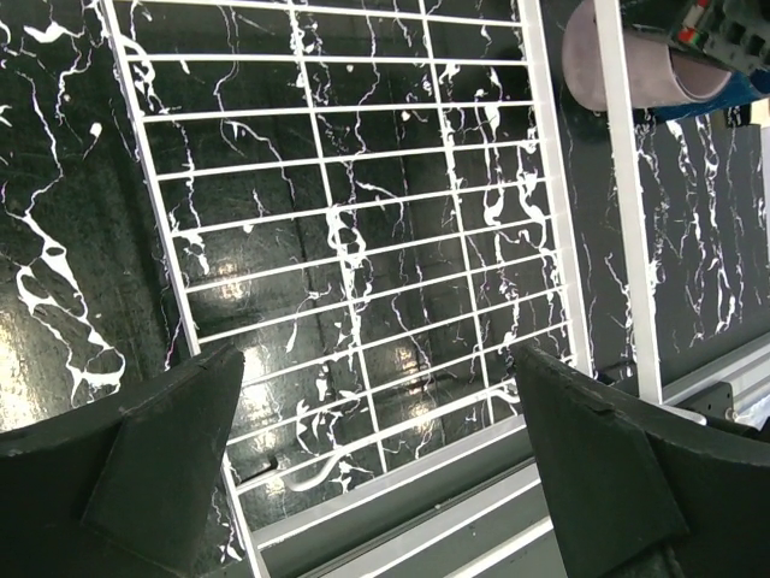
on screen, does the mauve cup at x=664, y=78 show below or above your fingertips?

above

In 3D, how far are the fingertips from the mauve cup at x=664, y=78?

0.280 metres

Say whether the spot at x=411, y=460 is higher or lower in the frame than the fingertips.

lower

